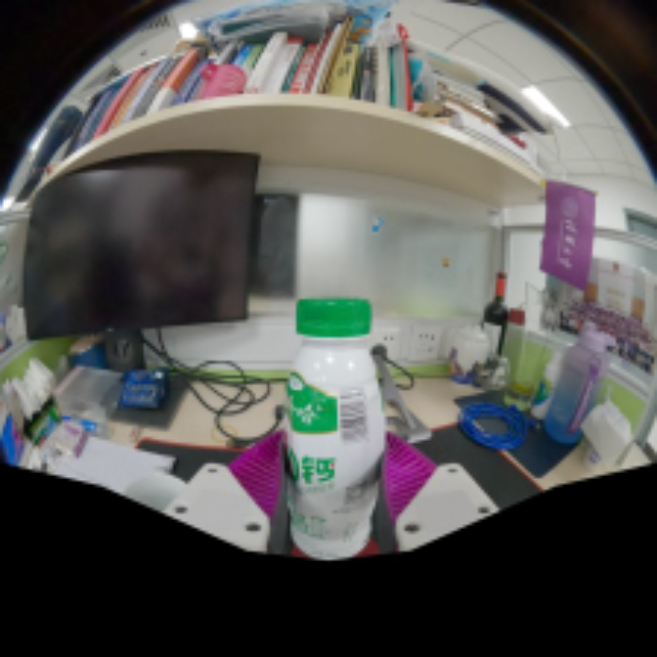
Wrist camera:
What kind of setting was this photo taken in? A cluttered office desk
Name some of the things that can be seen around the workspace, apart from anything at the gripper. Books, shelf, black monitor, cables, purple pennant
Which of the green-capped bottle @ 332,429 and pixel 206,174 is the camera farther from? Pixel 206,174.
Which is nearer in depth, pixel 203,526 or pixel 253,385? Pixel 203,526.
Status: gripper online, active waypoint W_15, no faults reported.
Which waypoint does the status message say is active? The active waypoint is W_15.
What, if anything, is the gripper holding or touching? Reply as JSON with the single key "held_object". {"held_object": "white bottle with a green cap"}
